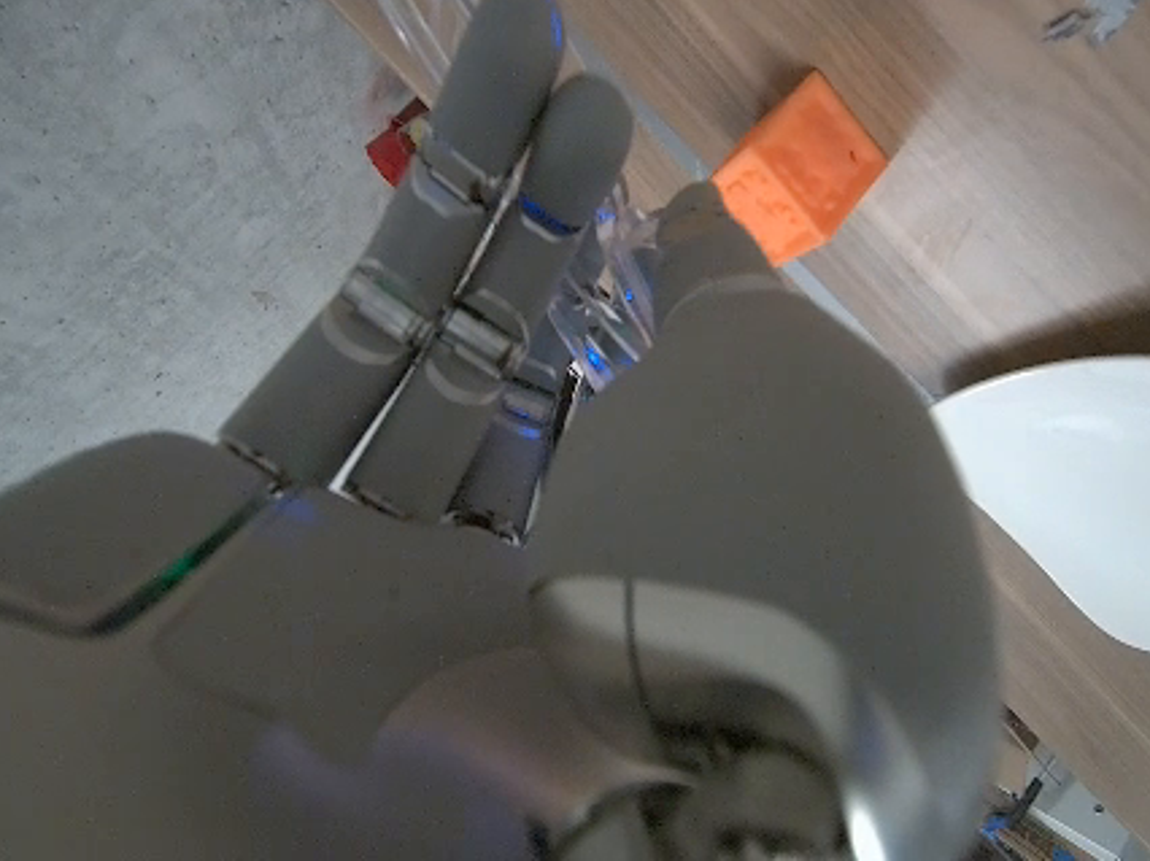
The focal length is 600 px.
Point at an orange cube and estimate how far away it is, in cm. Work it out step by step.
Location: (800, 171)
Opposite edges: (756, 125), (844, 220)
Size in the image = sqrt((844 - 756)**2 + (220 - 125)**2) = 129 px
True size ~ 5.8 cm
Depth = focal length * true size / size in the image = 600 * 5.8 / 129 = 27.0 cm
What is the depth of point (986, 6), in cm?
21.4
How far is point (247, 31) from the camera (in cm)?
61.3
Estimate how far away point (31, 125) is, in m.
0.50
